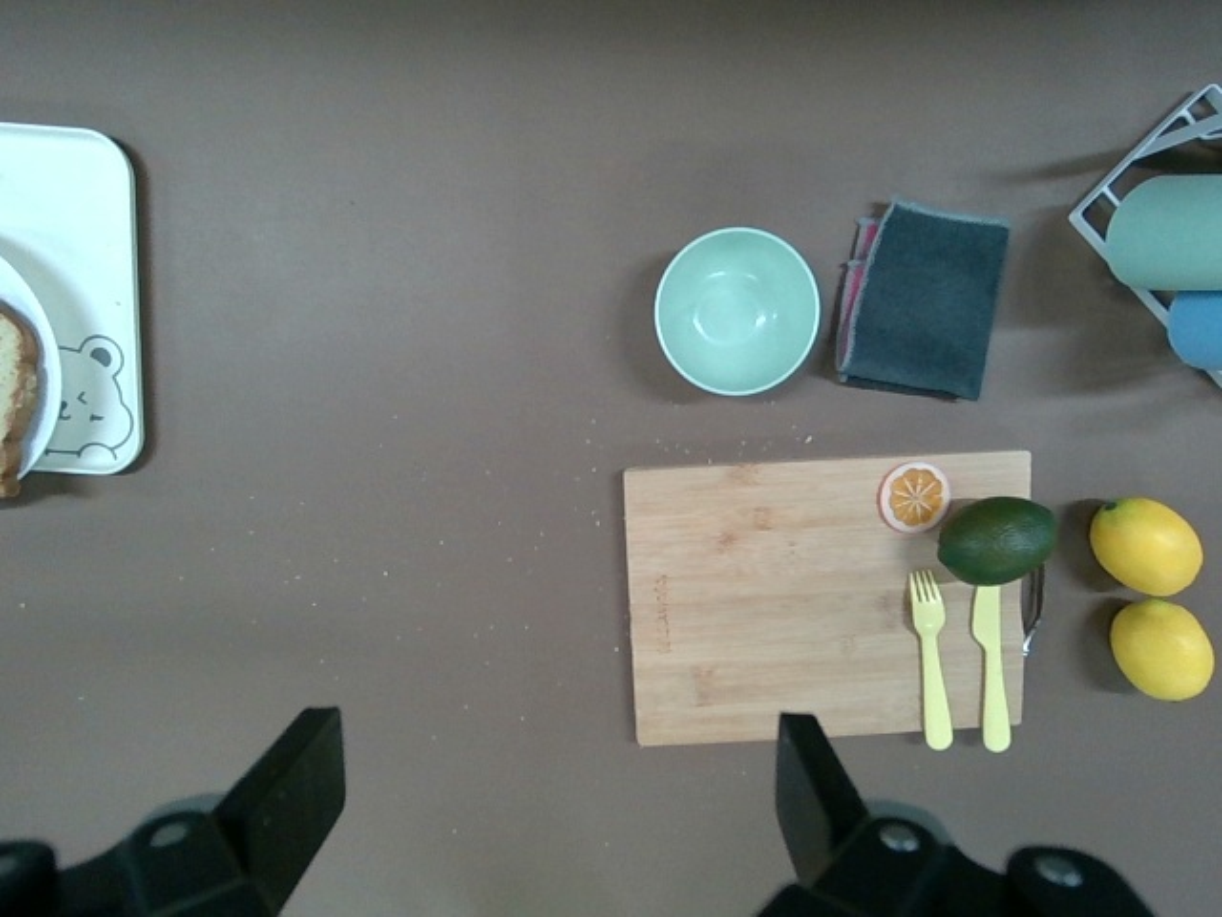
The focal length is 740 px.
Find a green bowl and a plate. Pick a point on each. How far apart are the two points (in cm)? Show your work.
Green bowl: at (736, 306), depth: about 57.1 cm
Plate: at (14, 291), depth: about 56.3 cm
Difference in the image plane: about 55.6 cm
Depth difference = 57.1 - 56.3 = 0.8 cm
Total distance = sqrt(difference in the image plane^2 + depth difference^2) = sqrt(55.6^2 + 0.8^2) = 55.6 cm
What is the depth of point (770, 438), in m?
0.599
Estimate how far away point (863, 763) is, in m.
0.638
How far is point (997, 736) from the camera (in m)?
0.613
